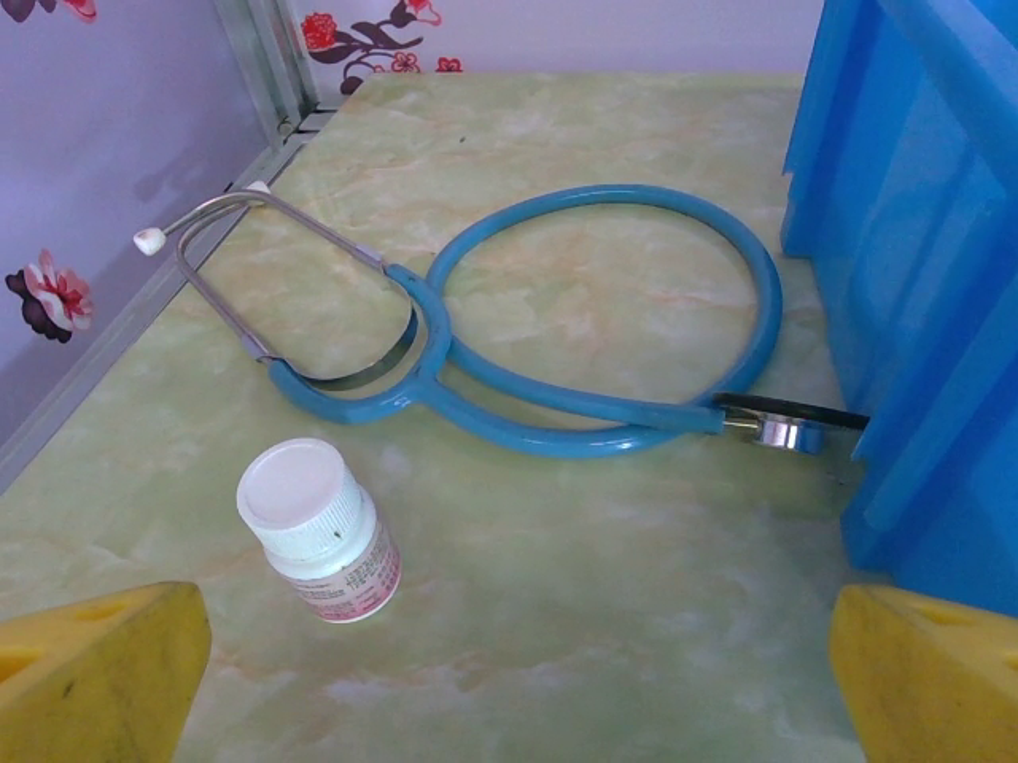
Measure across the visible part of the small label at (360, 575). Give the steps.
Actual span: about 2.6 cm
Endpoints: (312, 607), (398, 552)
Span in the image = sqrt((398 - 312)^2 + (607 - 552)^2) = 102 px
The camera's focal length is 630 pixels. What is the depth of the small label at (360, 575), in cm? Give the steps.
Depth = focal length * actual span / span in the image = 630 * 2.6 / 102 = 16.1 cm
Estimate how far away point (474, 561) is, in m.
0.180
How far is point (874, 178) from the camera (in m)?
0.181
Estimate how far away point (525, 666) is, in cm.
15.9
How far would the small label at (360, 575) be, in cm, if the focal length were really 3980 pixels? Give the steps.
Depth = focal length * actual span / span in the image = 3980 * 2.6 / 102 = 101.5 cm
